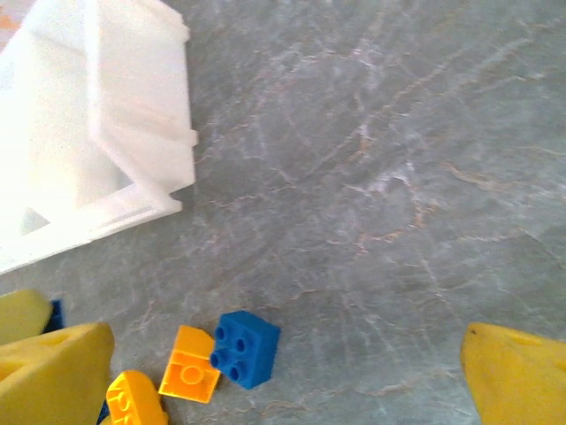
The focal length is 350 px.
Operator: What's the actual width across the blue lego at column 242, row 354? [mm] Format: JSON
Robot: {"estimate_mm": 36}
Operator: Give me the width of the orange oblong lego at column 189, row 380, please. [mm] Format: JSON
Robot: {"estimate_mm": 32}
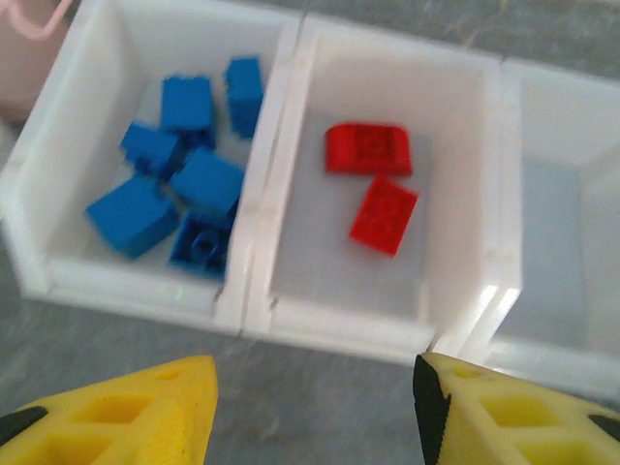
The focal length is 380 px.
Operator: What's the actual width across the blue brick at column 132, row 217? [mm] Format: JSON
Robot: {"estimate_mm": 41}
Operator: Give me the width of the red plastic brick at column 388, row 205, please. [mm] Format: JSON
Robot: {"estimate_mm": 32}
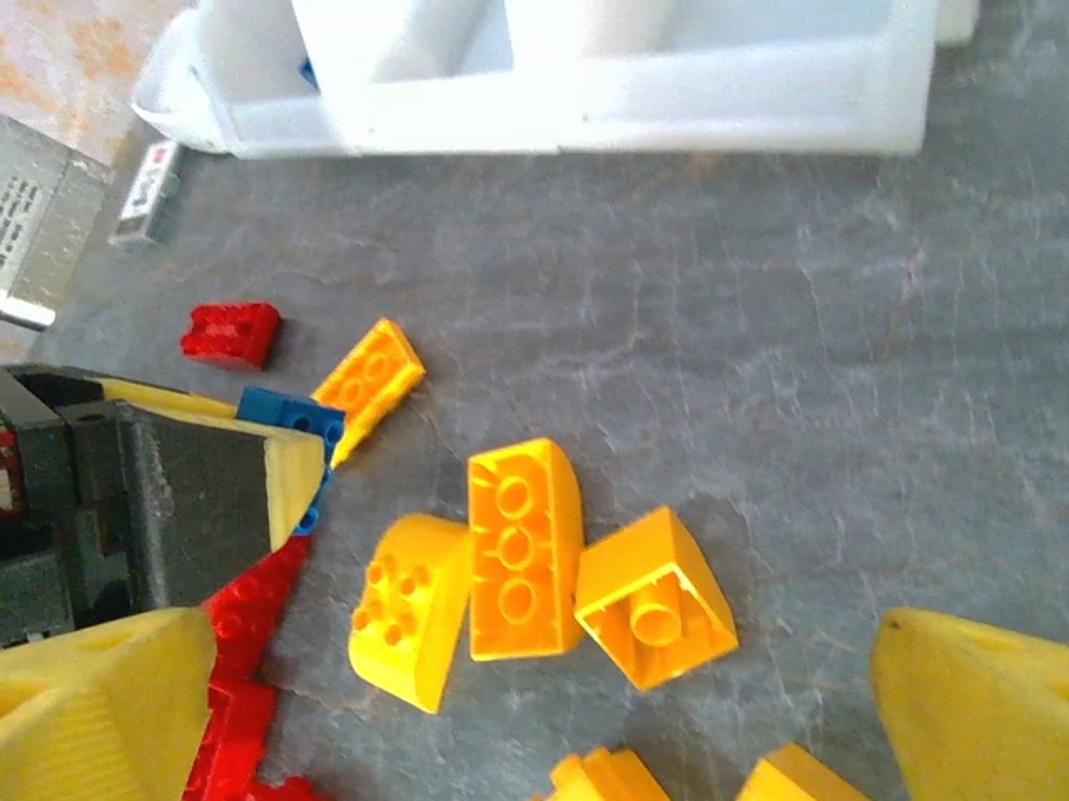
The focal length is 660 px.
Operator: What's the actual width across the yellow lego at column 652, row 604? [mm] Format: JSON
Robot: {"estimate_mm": 37}
